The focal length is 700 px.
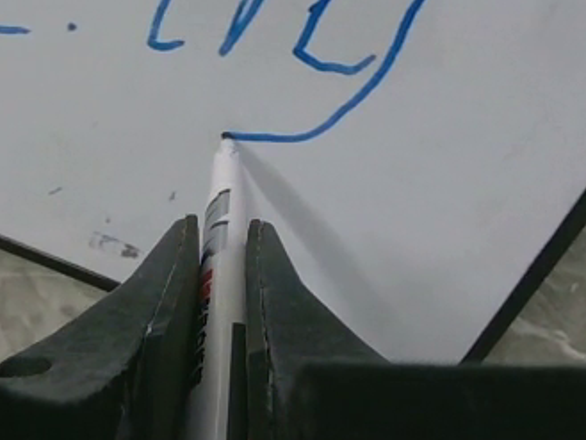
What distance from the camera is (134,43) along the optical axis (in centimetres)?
17.8

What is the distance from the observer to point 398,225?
20.6cm

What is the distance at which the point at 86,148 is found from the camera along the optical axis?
197mm

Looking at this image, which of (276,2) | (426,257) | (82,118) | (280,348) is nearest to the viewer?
(280,348)

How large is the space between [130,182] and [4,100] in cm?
4.2

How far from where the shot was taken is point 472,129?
0.611 ft

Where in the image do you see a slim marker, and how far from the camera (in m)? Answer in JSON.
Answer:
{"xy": [218, 211], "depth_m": 0.155}

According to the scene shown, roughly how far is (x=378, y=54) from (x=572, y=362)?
0.14 m

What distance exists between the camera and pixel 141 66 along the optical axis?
18.2cm

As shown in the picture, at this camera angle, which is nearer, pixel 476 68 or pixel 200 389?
pixel 200 389

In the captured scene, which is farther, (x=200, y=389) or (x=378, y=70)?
(x=378, y=70)

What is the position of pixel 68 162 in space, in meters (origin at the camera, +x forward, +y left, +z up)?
(0.200, 0.066, 0.017)

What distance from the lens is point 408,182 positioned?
0.20 metres

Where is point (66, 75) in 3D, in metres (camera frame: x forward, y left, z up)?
(0.184, 0.062, 0.039)

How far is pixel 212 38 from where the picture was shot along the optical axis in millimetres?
177

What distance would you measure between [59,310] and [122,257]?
0.170ft

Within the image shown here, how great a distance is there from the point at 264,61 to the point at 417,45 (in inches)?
1.53

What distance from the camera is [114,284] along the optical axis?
235 millimetres
